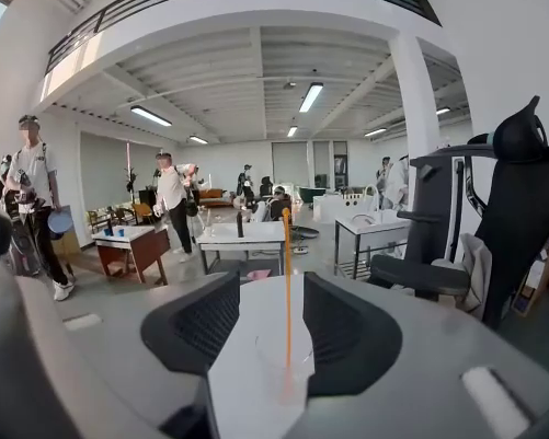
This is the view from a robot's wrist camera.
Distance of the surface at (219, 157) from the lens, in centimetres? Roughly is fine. 451 centimetres.
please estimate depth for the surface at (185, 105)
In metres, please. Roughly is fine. 2.76 metres.
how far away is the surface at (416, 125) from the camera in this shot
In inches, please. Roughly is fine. 42 inches.
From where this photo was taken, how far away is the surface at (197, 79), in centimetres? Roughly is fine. 192 centimetres.
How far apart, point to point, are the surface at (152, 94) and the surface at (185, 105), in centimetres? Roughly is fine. 88 centimetres.
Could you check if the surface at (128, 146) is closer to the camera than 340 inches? Yep.
